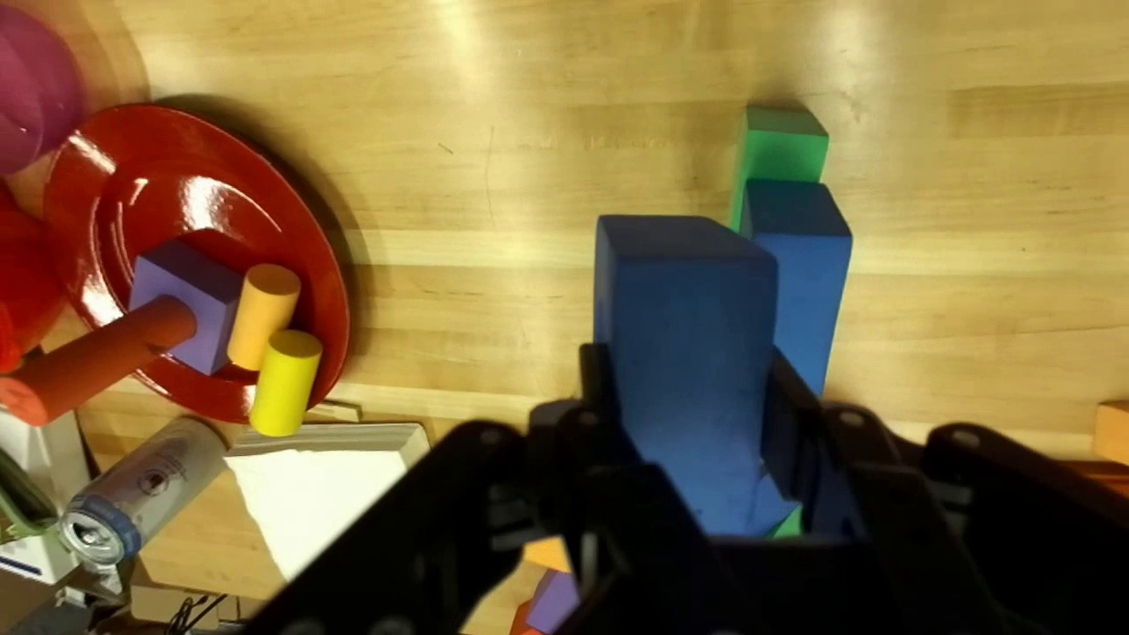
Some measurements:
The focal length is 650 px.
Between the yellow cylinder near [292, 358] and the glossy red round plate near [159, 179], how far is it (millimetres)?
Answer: approx. 166 millimetres
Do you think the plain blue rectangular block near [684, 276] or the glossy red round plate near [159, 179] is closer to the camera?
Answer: the plain blue rectangular block
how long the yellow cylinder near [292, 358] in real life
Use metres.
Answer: approx. 0.082 metres
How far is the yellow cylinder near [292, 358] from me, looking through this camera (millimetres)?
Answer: approx. 457 millimetres
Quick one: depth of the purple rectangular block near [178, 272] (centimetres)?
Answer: approx. 46.7 centimetres
